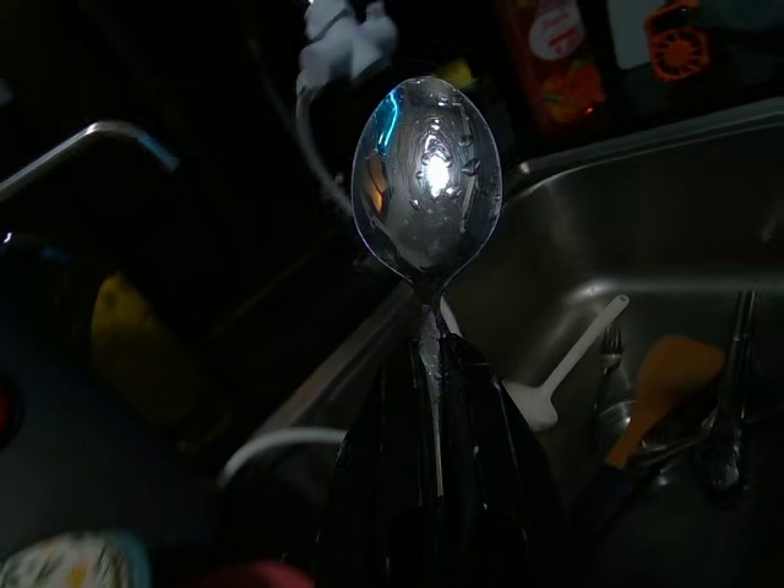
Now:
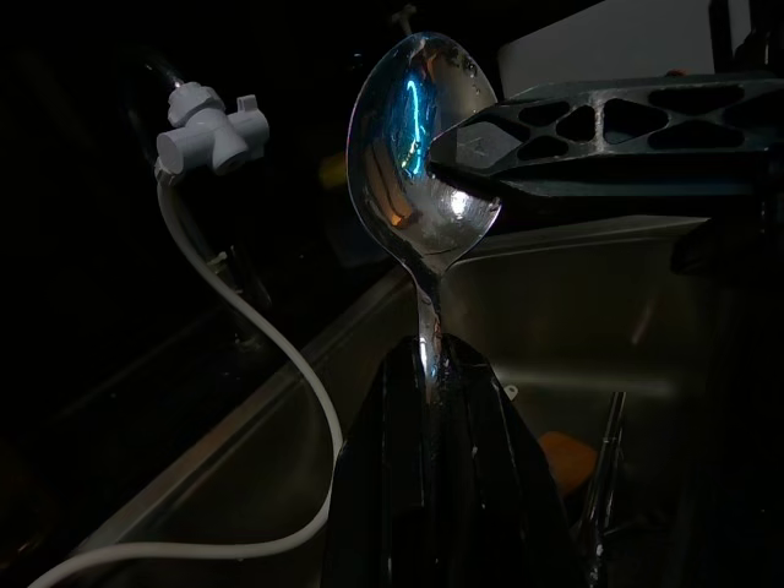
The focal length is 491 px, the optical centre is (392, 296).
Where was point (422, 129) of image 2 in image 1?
moved
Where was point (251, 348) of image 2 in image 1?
[369, 268]
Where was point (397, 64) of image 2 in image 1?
moved
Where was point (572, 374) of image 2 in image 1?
[691, 278]
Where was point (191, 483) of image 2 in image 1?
[338, 383]
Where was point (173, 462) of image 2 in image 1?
[319, 367]
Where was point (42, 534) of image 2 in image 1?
[223, 425]
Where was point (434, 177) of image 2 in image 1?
moved
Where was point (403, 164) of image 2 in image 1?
moved
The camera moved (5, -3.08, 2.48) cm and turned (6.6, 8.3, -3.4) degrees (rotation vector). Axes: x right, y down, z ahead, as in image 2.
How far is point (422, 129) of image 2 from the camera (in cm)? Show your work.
In image 1: it moved, so can't triangulate
Estimated depth: about 12.5 cm
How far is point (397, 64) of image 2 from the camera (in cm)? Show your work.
In image 1: it moved, so can't triangulate
Estimated depth: about 12.5 cm
